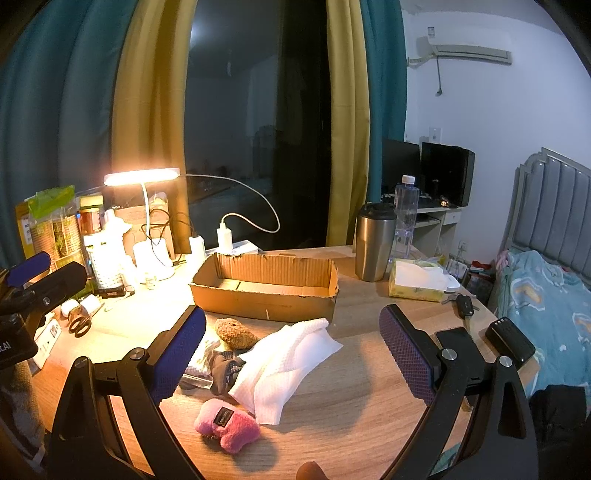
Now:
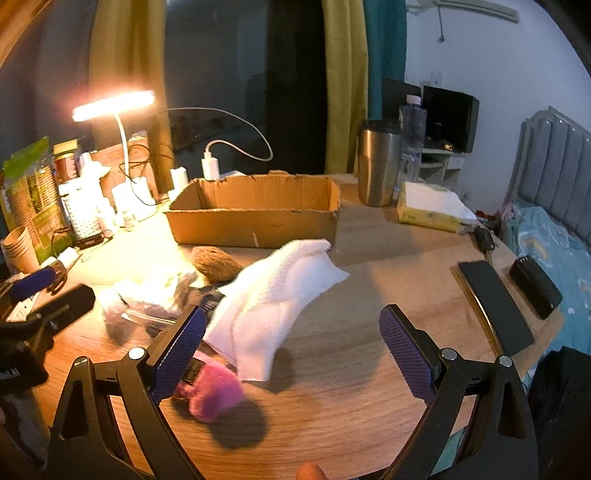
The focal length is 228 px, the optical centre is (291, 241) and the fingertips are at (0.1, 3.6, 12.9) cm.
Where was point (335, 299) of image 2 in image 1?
[331, 366]
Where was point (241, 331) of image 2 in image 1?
[259, 390]
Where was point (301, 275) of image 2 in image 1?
[305, 350]
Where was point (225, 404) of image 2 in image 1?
[247, 440]
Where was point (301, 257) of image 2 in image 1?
[306, 335]
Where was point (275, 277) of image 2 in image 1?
[287, 353]
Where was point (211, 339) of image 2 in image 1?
[236, 395]
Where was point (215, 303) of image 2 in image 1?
[238, 367]
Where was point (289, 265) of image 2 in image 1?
[297, 343]
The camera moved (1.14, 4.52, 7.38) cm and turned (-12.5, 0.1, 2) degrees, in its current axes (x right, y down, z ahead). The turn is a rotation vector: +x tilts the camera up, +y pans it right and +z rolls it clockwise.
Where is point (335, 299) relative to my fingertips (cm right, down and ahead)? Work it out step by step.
Match in image 1: (331, 366)
Lens distortion: too large to triangulate
Depth: about 25.0 cm
Right of the camera: about 5.0 cm
Down from the camera: about 6.6 cm
From the fingertips = (right, down, depth) - fingertips = (5.0, 6.6, 25.0) - (0.1, 3.6, 12.9) = (4.9, 3.0, 12.1) cm
Between the fingers? no
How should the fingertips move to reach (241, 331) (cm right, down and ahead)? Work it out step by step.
Match in image 1: (259, 390)
Lens distortion: large, but it mostly cancels out here
With the camera's turn undone = (259, 390) rotated by (12.5, -0.1, -2) degrees = (266, 328)
Disparity in x = 266 - 241 = 25 px
Pixels from centre = 266 - 291 = -25 px
Depth = (focal length * move right - pixels from centre * move ahead) / disparity = (228 * 1.14 - (-25) * 7.38) / 25 = (259.92 - (-184.5)) / 25 = 444.42 / 25 = 17.8 cm
Right of the camera: about -4.3 cm
Down from the camera: about 7.6 cm
From the fingertips = (right, down, depth) - fingertips = (-4.3, 7.6, 17.8) - (0.1, 3.6, 12.9) = (-4.4, 4.0, 4.9) cm
Between the fingers? no
